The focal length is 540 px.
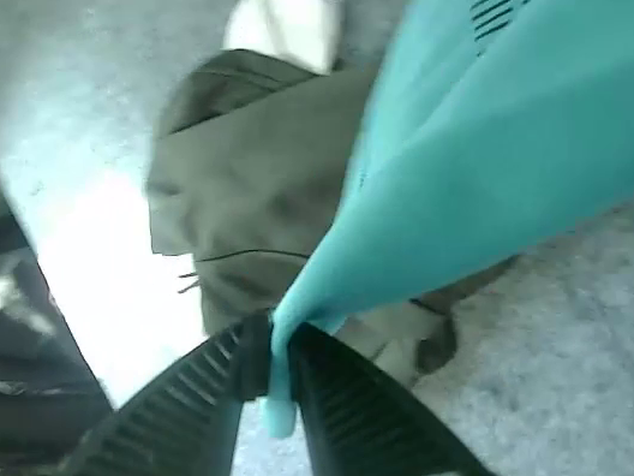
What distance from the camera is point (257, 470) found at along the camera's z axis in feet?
1.186

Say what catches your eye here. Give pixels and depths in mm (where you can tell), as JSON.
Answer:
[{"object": "olive-brown shirt", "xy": [252, 224], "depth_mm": 236}, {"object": "teal shirt", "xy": [498, 152]}]

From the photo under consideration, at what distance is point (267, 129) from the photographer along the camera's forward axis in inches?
9.95

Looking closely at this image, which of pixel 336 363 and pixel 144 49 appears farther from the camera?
pixel 144 49

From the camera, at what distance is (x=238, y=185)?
0.788ft

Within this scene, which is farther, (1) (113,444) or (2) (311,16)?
(2) (311,16)

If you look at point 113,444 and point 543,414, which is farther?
point 543,414

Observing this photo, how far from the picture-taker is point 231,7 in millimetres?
304

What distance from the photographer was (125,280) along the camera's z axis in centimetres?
39.2

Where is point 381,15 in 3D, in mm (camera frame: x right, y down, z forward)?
(31, -108, 265)

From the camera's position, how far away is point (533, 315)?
241mm

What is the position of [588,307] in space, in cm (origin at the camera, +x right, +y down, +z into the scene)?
(11.0, 2.8, 22.8)

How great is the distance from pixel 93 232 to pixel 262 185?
22.9 centimetres

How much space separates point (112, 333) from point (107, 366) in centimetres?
3.0

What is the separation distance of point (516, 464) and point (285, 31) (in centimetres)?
24.2

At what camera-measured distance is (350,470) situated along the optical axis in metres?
0.085

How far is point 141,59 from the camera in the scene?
0.350 metres

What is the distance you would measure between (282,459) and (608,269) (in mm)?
226
